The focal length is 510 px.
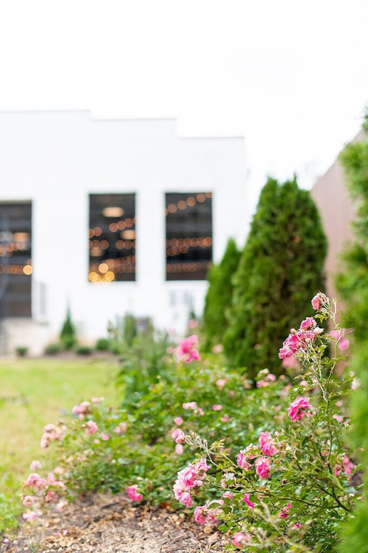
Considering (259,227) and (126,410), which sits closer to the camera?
(126,410)

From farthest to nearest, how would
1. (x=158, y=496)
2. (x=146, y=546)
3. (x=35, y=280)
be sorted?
(x=35, y=280) → (x=158, y=496) → (x=146, y=546)

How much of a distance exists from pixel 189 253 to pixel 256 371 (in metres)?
12.9

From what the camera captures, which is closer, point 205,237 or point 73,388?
point 73,388

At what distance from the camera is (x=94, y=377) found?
30.7 ft

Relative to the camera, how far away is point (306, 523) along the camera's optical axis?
1.42 metres

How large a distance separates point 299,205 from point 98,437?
281cm

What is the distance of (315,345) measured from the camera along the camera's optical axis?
1.80 metres

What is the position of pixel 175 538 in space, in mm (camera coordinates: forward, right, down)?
(2199, -37, 1129)

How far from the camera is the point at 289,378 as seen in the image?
3.79 m

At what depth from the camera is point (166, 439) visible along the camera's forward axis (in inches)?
122

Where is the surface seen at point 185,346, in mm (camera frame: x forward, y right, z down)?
(3688, 8, 505)

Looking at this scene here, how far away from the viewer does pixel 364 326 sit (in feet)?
5.32

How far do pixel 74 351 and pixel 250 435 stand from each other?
42.5 feet

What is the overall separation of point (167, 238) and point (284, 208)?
504 inches

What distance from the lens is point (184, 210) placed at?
17.4m

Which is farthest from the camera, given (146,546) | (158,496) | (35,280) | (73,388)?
(35,280)

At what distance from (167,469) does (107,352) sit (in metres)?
12.6

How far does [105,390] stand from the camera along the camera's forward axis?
7.51 m

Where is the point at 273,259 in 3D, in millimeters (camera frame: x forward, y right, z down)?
(4547, 793, -151)

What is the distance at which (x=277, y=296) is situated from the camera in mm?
4473

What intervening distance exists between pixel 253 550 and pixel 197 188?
53.0ft
